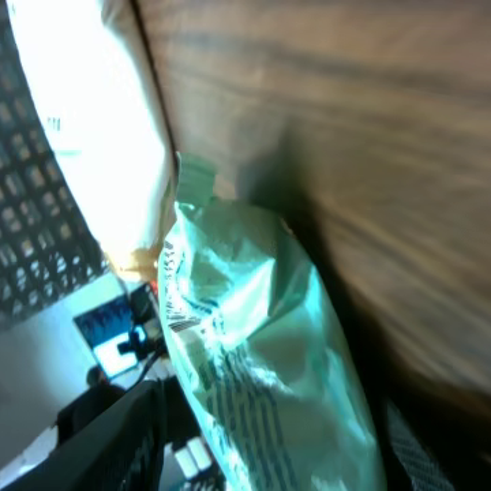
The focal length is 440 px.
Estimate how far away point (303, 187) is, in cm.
9.1
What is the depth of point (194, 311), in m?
0.09
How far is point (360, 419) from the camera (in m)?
0.08
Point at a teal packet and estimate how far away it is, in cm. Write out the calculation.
Pixel: (253, 329)
Edges: (172, 359), (332, 305)
Apparent size = √((332 − 172)² + (359 − 305)²) = 169 px
Physical size ≈ 3.4 cm
Distance from the camera = focal length × physical size ÷ apparent size = 440 × 3.4 ÷ 169 = 8.9 cm
